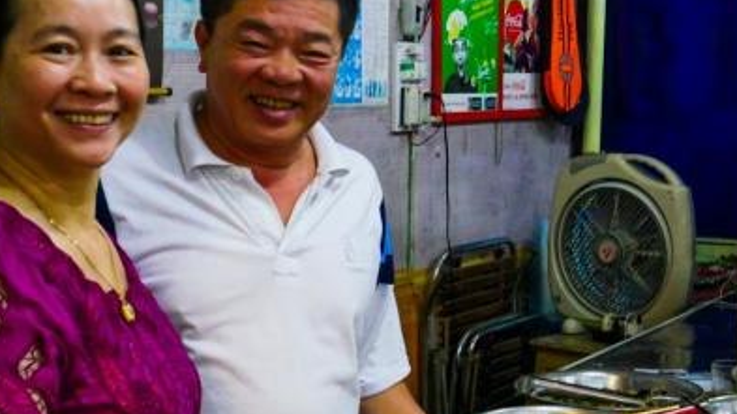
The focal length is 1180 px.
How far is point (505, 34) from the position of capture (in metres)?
5.03

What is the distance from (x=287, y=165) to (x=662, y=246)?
2.47m

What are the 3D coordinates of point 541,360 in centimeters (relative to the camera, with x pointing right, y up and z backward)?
(69, -61, -470)

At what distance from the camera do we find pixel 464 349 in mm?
4682

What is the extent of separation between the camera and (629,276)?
14.1ft

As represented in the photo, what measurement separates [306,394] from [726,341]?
83.1 inches

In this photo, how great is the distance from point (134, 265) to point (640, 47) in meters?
4.16

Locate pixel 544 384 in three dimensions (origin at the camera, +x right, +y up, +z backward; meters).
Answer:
(0.40, -0.40, -2.65)

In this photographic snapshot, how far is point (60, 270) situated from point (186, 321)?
0.44 meters

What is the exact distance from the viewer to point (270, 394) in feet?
6.04

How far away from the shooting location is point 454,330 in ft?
15.6

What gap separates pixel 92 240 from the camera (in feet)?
5.13

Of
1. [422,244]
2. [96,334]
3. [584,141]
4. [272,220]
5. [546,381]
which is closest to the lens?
[96,334]

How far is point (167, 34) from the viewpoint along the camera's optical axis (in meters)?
3.38

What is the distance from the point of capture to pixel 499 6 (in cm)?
496

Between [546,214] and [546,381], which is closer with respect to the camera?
[546,381]

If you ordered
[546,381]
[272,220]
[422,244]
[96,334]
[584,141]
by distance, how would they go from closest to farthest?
[96,334], [272,220], [546,381], [422,244], [584,141]

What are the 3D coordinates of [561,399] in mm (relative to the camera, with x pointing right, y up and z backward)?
(429, -428, -2605)

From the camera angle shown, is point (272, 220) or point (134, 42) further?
point (272, 220)

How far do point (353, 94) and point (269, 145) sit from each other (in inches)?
89.3

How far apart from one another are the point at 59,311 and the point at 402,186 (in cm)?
318

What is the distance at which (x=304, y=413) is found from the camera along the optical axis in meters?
1.87
